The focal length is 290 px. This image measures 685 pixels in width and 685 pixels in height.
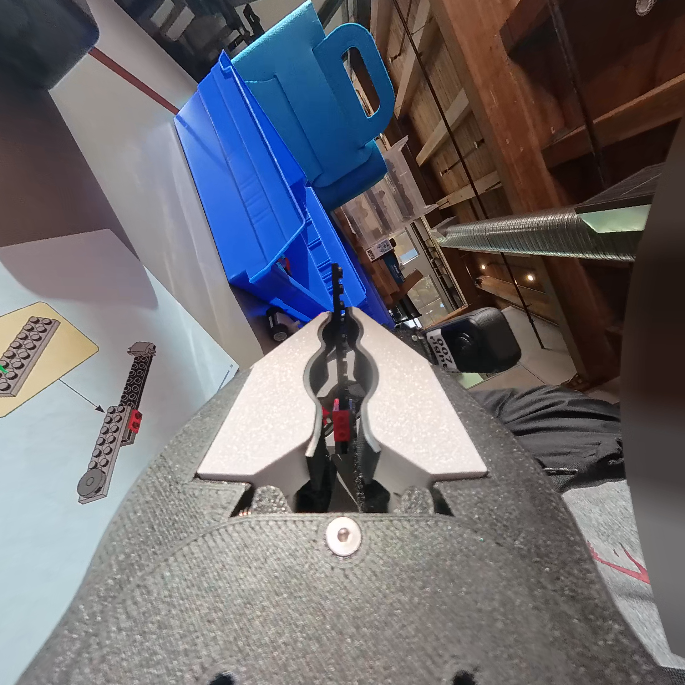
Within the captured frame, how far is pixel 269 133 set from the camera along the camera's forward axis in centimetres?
44.3

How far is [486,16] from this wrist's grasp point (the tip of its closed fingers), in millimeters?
4482

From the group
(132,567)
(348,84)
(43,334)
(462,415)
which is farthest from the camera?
(348,84)

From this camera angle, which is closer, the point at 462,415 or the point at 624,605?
the point at 462,415

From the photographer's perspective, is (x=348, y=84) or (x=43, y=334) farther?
(x=348, y=84)

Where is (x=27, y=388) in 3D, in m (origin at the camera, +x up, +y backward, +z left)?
(-0.018, -0.110, 0.121)

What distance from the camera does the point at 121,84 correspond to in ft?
0.99

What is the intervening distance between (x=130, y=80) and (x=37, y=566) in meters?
0.46

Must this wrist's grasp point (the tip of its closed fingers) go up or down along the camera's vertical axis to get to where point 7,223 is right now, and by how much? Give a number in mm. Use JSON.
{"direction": "up", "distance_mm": 39}

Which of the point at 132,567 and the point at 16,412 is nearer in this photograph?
the point at 132,567

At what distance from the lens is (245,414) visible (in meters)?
0.08

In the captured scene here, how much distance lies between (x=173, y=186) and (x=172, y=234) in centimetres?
8.0

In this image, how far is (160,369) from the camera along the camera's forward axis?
169mm

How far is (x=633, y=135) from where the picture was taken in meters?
2.23

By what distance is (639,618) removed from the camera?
0.19 m

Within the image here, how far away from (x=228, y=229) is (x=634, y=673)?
0.35m

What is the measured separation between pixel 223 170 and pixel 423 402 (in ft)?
1.15

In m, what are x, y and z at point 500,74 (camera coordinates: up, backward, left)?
(2.829, -3.033, -1.662)

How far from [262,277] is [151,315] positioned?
11.7 centimetres

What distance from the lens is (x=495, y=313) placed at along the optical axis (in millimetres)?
195

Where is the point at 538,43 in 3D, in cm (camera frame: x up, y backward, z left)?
(303.6, -291.7, -198.6)

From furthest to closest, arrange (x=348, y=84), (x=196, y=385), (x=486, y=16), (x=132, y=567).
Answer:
(x=486, y=16)
(x=348, y=84)
(x=196, y=385)
(x=132, y=567)

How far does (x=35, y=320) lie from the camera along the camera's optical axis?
124mm

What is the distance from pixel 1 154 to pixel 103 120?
0.437 ft

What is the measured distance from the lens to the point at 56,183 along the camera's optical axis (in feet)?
0.55

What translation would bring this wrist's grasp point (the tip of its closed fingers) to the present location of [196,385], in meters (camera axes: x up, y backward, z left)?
(-0.044, -0.035, 0.095)

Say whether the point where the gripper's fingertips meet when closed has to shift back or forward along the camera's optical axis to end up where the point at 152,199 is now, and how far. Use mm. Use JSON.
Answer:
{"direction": "forward", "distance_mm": 95}
